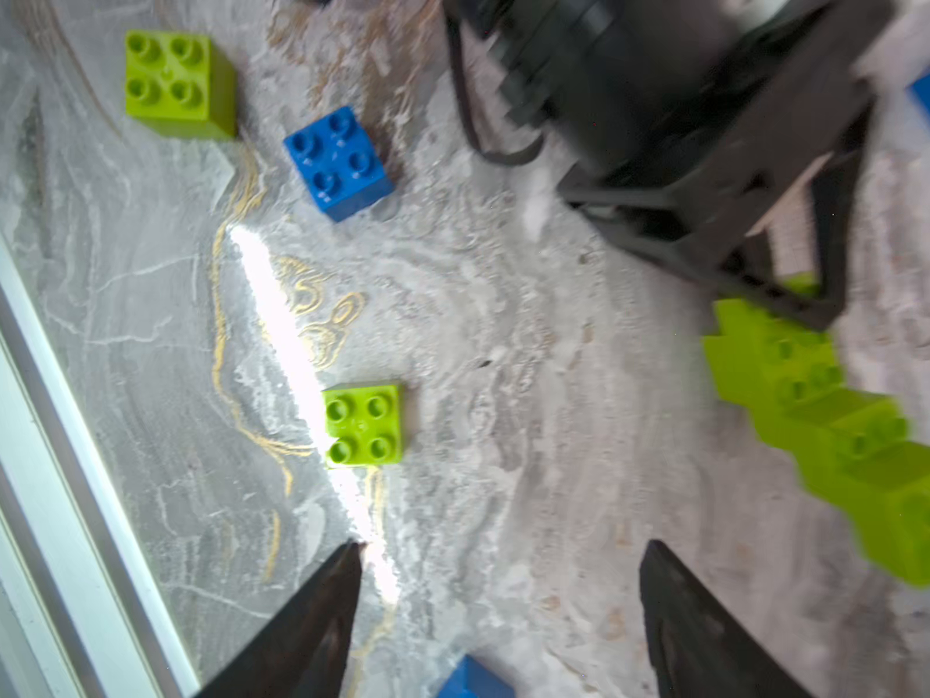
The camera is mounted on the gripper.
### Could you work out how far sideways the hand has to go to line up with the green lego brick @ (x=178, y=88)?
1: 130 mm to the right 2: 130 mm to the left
2: 130 mm to the left

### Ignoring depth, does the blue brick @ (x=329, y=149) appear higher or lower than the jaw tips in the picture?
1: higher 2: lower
1: higher

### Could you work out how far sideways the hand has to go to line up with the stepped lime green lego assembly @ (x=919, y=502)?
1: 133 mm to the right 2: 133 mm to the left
1: 133 mm to the right

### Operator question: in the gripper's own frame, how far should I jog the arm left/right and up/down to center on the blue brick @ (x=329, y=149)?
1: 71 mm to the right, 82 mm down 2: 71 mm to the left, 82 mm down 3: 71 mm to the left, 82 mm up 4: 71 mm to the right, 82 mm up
3: 71 mm to the left, 82 mm up

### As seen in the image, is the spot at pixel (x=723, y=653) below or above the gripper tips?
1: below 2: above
1: below

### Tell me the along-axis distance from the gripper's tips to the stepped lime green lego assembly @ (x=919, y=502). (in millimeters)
27 mm.

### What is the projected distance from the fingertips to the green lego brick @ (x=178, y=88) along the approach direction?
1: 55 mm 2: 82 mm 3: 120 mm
3: 120 mm

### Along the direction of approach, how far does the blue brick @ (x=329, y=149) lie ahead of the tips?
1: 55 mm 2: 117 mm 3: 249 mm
2: 117 mm

